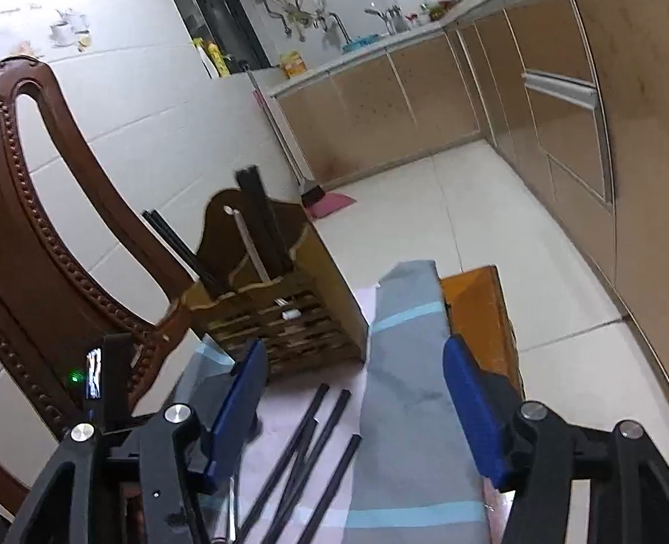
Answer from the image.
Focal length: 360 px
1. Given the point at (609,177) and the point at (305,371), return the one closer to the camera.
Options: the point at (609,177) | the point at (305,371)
the point at (305,371)
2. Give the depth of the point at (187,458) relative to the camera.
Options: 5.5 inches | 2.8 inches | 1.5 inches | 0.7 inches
2.8 inches
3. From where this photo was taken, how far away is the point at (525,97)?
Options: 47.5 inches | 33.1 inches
33.1 inches
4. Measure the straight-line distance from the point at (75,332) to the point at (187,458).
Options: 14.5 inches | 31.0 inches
14.5 inches
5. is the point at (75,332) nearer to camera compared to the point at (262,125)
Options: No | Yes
Yes
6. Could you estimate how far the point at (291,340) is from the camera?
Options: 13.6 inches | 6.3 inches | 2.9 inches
13.6 inches
